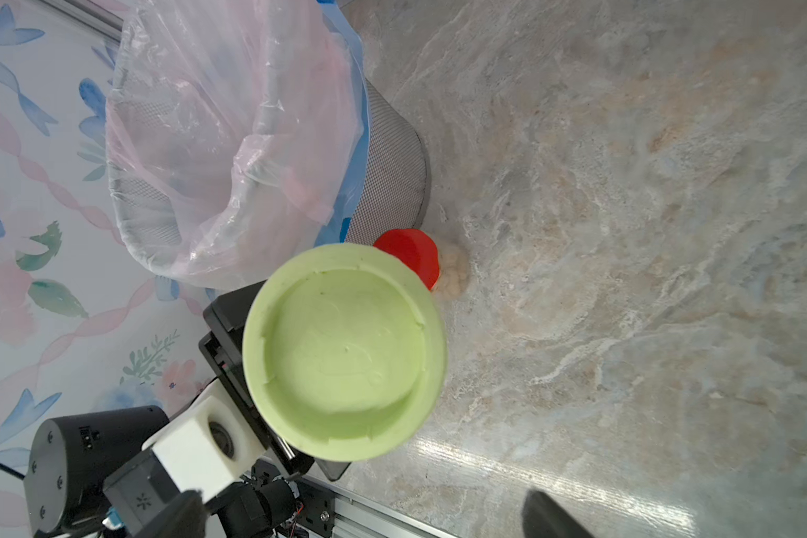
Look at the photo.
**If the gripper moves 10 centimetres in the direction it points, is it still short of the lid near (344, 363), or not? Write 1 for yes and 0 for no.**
0

